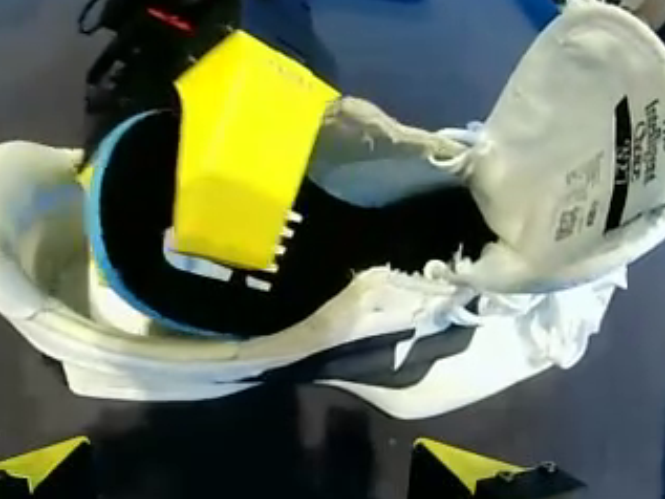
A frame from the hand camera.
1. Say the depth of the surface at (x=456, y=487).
0.088 metres.
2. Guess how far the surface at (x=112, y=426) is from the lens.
0.173 metres.
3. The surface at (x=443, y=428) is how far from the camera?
0.210 metres.
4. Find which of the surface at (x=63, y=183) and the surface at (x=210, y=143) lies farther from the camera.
The surface at (x=63, y=183).
